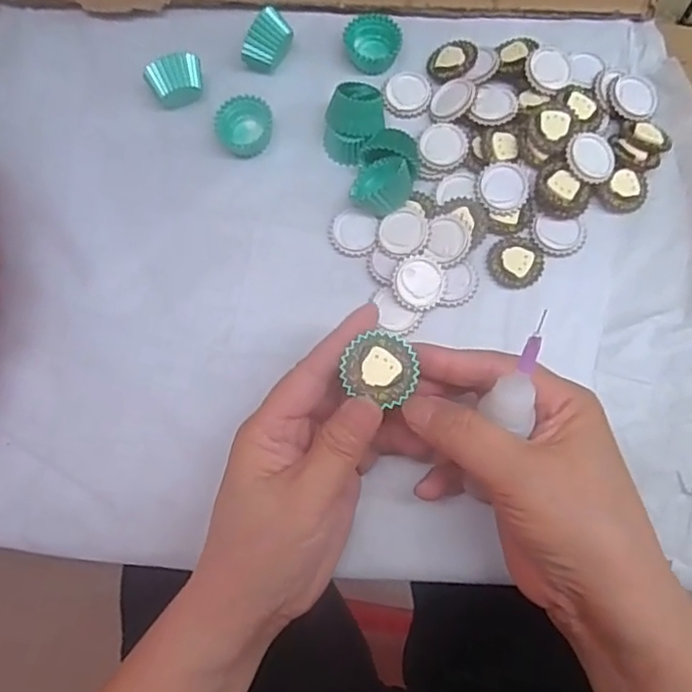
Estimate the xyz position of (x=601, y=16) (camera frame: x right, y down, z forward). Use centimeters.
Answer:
(14.9, -19.3, 36.8)

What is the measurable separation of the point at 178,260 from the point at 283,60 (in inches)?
5.49

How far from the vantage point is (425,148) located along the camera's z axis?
347mm

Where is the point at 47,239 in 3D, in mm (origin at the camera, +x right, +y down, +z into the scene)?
(-166, -59, 351)

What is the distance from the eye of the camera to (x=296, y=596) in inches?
10.55

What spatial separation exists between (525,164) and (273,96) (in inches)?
6.02

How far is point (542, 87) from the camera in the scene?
13.63 inches

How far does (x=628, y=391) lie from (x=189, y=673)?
23.9 centimetres

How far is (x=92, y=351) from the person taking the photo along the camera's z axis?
1.098 ft

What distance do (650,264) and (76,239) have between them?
0.311 metres

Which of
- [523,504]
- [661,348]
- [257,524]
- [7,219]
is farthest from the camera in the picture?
[7,219]

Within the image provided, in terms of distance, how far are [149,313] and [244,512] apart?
131mm

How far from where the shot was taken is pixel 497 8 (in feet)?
1.215

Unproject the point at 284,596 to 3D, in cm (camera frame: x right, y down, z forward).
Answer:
(-2.6, 10.4, 26.3)

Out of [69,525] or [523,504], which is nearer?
[523,504]

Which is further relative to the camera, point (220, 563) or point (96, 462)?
point (96, 462)

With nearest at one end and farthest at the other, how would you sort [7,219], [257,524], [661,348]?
[257,524]
[661,348]
[7,219]

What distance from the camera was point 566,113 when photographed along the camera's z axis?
334mm

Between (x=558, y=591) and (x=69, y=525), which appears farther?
(x=69, y=525)

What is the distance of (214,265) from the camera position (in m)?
0.346

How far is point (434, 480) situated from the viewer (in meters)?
0.283

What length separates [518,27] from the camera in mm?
374

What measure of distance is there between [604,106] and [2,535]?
390mm
